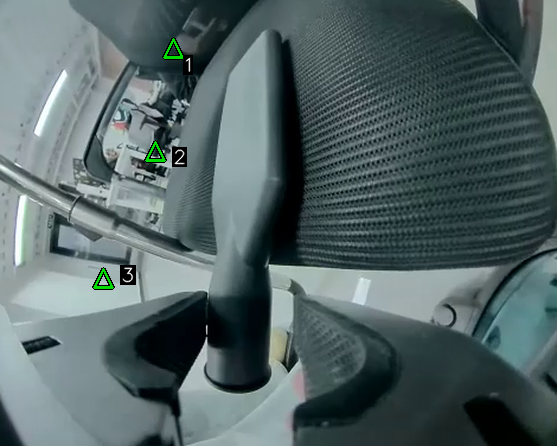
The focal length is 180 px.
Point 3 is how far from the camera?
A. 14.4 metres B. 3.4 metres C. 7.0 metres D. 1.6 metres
B
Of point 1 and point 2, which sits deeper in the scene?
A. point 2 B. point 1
A
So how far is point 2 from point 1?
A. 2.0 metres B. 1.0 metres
A
